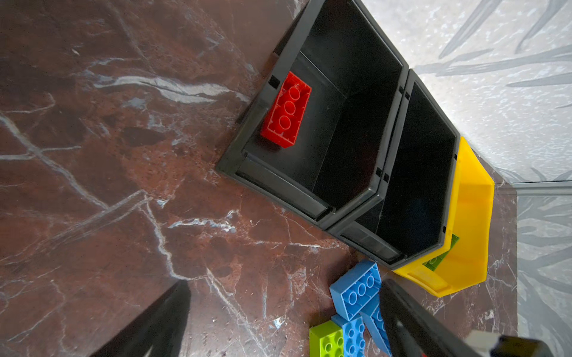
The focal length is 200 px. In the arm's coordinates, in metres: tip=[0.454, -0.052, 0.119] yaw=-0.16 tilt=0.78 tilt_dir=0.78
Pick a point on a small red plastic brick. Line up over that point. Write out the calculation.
Small red plastic brick: pixel (283, 120)
Spot straight below the gripper: (228, 250)
Gap right in the image ≈ 0.044 m
Gap up in the image ≈ 0.116 m
Image right, in the arm's axes = (cos(yaw), sin(yaw)) = (cos(-0.16), sin(-0.16)) = (0.987, -0.159)
Image up, in the arm's axes = (-sin(yaw), cos(yaw)) = (0.159, 0.987)
Move = gap right * image right + gap up * image up = 0.044 * (0.987, -0.159) + 0.116 * (0.159, 0.987) = (0.062, 0.107) m
Goal = tip + move = (0.454, -0.052) + (0.062, 0.107) = (0.516, 0.055) m
Length of the move = sqrt(0.062^2 + 0.107^2) = 0.124 m
Lined up before the move (within 0.02 m)? 0.124 >= 0.02, so no
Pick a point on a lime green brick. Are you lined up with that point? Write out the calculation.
Lime green brick: pixel (326, 336)
Spot straight below the gripper: (228, 250)
Gap right in the image ≈ 0.100 m
Gap up in the image ≈ -0.089 m
Image right, in the arm's axes = (cos(yaw), sin(yaw)) = (cos(-0.16), sin(-0.16)) = (0.987, -0.159)
Image up, in the arm's axes = (-sin(yaw), cos(yaw)) = (0.159, 0.987)
Move = gap right * image right + gap up * image up = 0.100 * (0.987, -0.159) + (-0.089) * (0.159, 0.987) = (0.085, -0.104) m
Goal = tip + move = (0.454, -0.052) + (0.085, -0.104) = (0.539, -0.156) m
Length of the move = sqrt(0.085^2 + (-0.104)^2) = 0.134 m
Lined up (within 0.02 m)? 0.134 >= 0.02, so no
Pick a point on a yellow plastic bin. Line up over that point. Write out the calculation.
Yellow plastic bin: pixel (461, 269)
Spot straight below the gripper: (228, 250)
Gap right in the image ≈ 0.316 m
Gap up in the image ≈ -0.048 m
Image right, in the arm's axes = (cos(yaw), sin(yaw)) = (cos(-0.16), sin(-0.16)) = (0.987, -0.159)
Image up, in the arm's axes = (-sin(yaw), cos(yaw)) = (0.159, 0.987)
Move = gap right * image right + gap up * image up = 0.316 * (0.987, -0.159) + (-0.048) * (0.159, 0.987) = (0.304, -0.098) m
Goal = tip + move = (0.454, -0.052) + (0.304, -0.098) = (0.758, -0.150) m
Length of the move = sqrt(0.304^2 + (-0.098)^2) = 0.319 m
Lined up before the move (within 0.02 m)? 0.319 >= 0.02, so no
